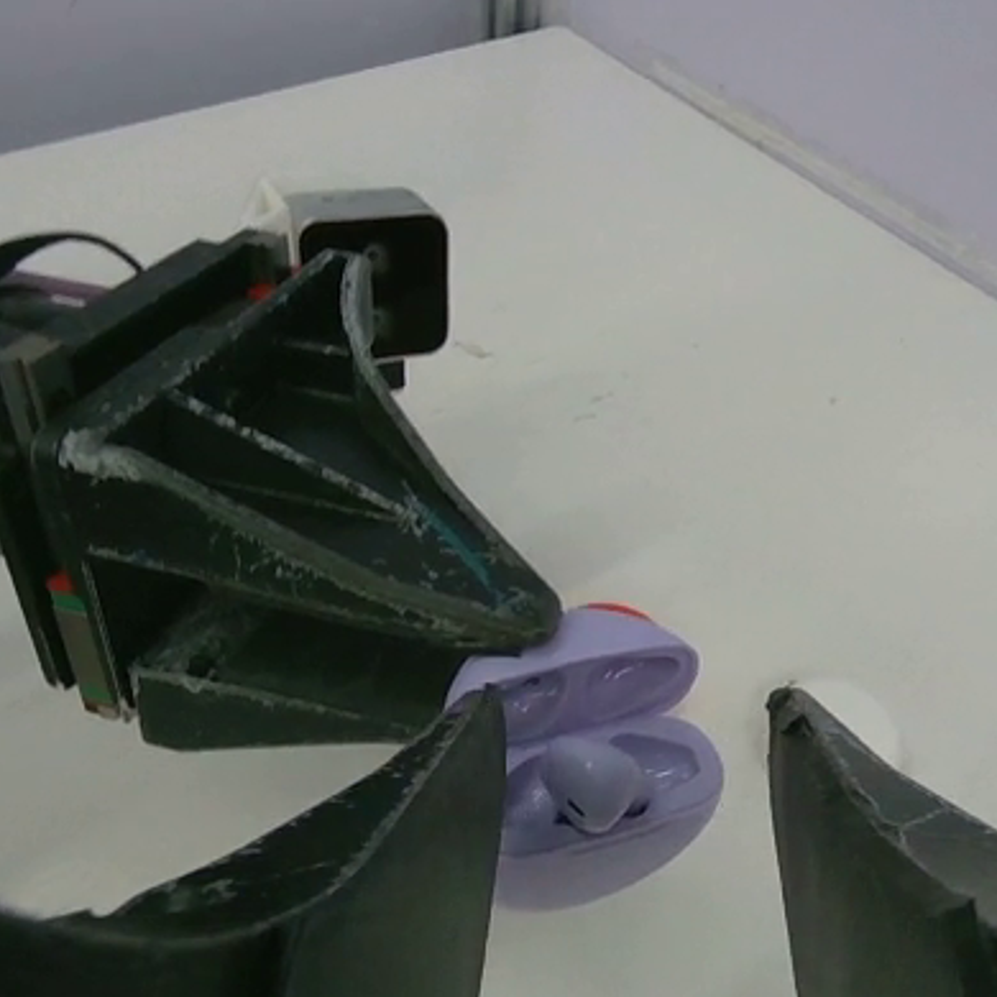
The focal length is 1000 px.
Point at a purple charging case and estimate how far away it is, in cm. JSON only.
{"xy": [607, 681], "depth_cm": 17.0}
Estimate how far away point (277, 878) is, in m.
0.079
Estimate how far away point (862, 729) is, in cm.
33.6
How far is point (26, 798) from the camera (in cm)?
30.4
